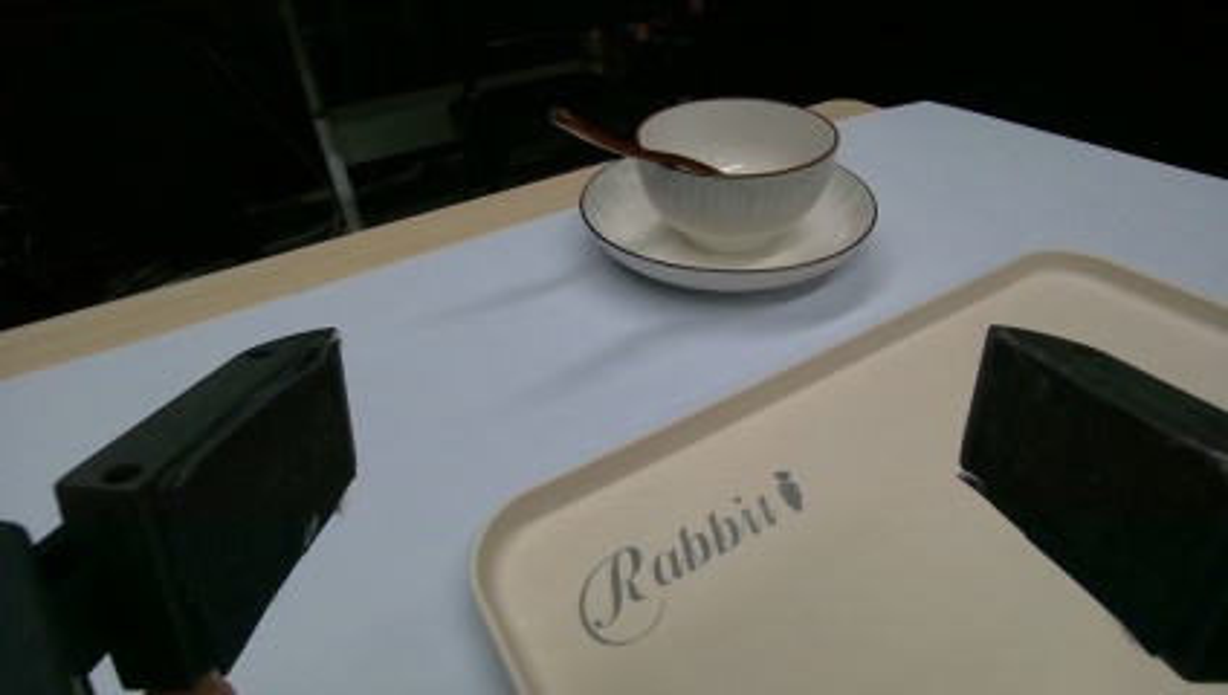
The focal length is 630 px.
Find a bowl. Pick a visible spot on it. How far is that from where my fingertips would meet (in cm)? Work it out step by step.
Where the fingertips would meet: at (667, 389), depth ≈ 11.4 cm
Bowl: at (760, 137), depth ≈ 40.1 cm
Ahead = object depth − fingertip depth = 40.1 − 11.4 = 28.7 cm
Right of the fingertips ≈ 8.4 cm
Down from the fingertips ≈ -14.2 cm
Straight-line distance = √(ahead² + right² + down²) = √(28.7² + 8.4² + (-14.2)²) = 33.1 cm
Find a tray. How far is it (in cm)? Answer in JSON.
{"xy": [768, 554], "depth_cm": 22.9}
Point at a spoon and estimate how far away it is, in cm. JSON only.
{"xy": [566, 120], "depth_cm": 27.8}
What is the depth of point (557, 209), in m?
0.506
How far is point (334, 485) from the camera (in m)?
0.087
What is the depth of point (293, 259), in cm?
46.6
